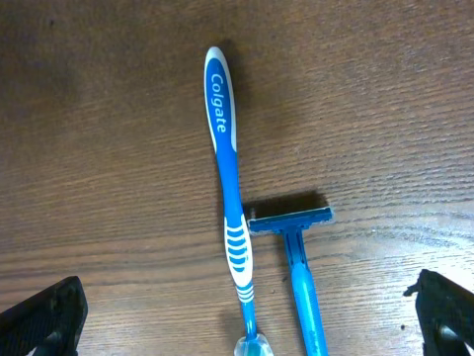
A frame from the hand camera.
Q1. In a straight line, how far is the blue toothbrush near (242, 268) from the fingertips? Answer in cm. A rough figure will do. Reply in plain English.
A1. Close to 7 centimeters.

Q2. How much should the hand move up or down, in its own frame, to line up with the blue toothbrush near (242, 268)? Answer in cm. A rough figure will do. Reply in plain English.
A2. Go 4 centimeters down.

